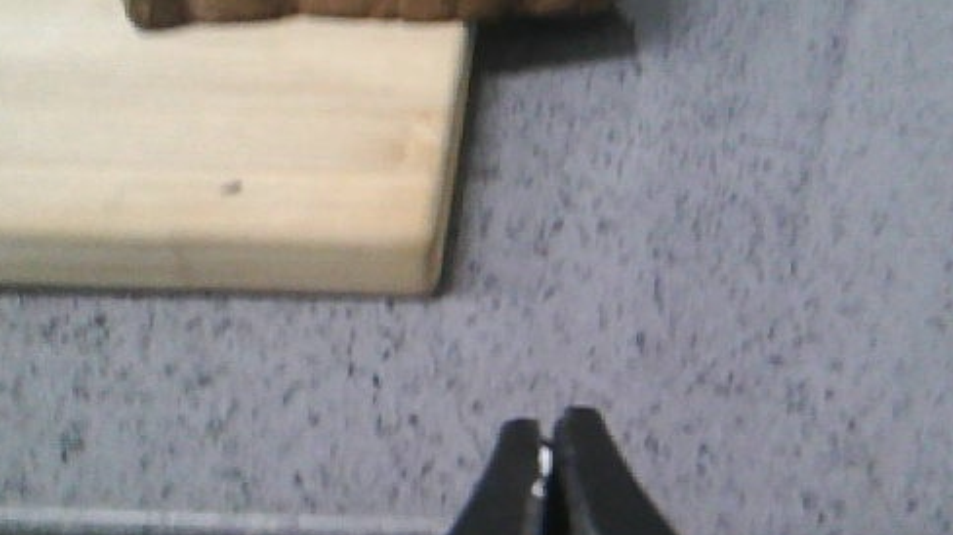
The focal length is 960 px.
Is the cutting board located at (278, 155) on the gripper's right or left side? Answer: left
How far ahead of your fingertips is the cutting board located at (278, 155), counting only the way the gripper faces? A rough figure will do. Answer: 4 in
